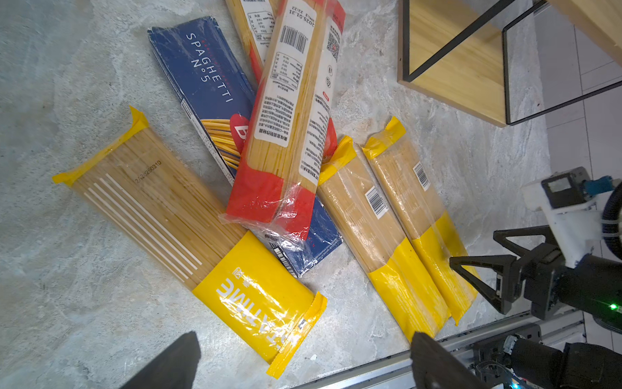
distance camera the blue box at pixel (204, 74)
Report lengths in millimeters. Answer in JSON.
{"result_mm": 230}

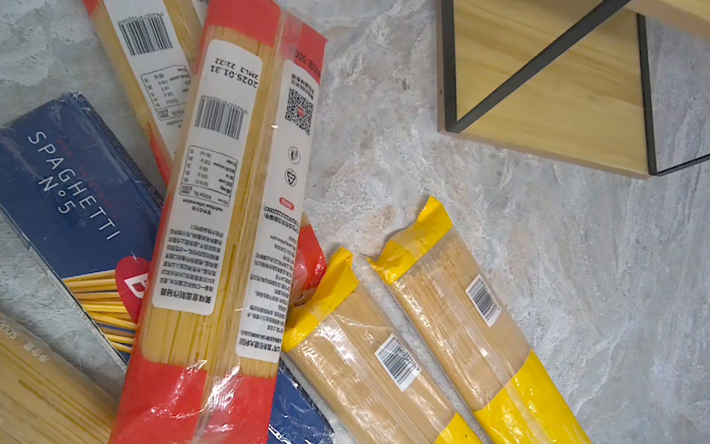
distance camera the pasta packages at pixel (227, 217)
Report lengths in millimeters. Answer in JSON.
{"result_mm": 248}

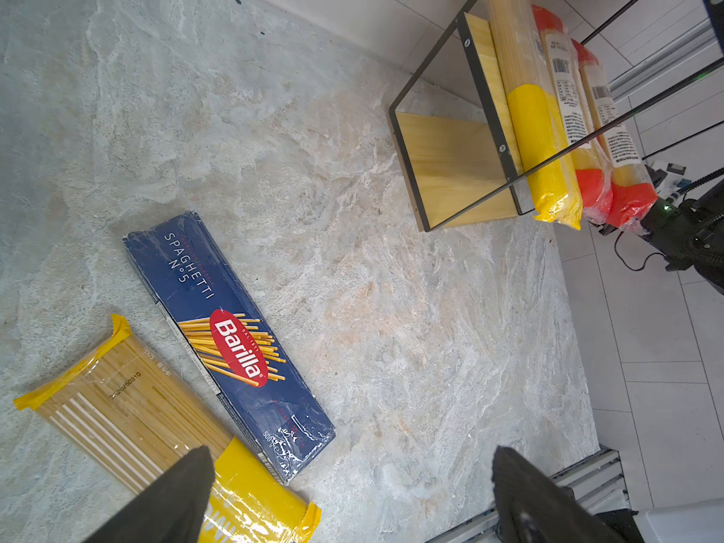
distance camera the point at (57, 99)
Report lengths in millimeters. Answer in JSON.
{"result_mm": 297}

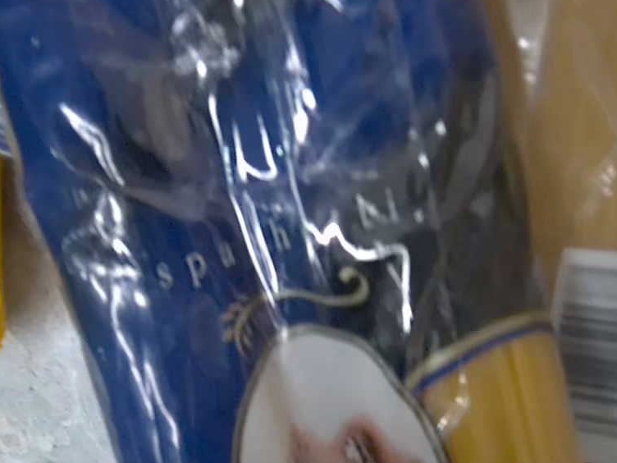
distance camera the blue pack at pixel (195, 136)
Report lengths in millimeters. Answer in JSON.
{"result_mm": 82}

